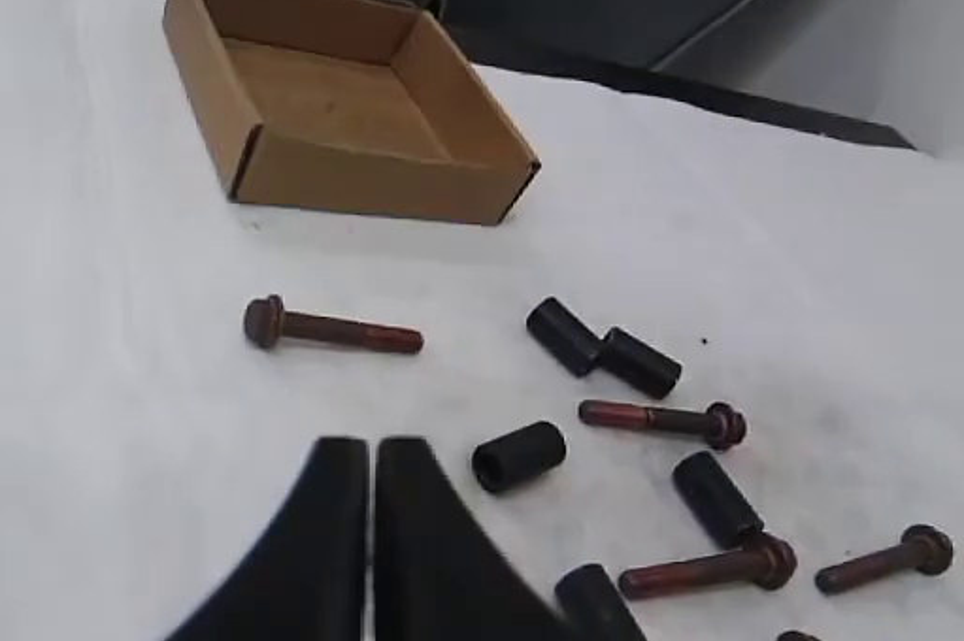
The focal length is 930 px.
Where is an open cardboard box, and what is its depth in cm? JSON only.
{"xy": [344, 97], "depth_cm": 51.8}
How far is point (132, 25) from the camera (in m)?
0.492
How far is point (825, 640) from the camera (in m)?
0.339
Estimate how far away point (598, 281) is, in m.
0.471
